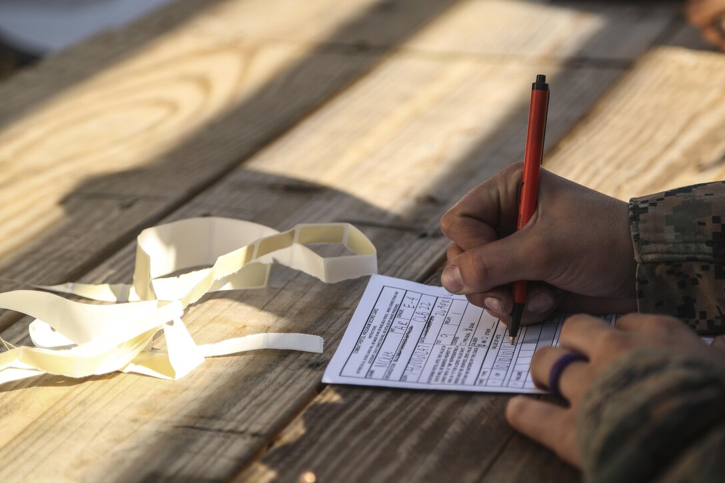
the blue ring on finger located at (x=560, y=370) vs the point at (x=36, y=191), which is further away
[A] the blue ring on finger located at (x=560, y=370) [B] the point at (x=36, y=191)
B
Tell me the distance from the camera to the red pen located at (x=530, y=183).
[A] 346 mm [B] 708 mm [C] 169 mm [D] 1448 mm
B
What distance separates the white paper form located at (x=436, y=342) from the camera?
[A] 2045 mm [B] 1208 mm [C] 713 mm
C
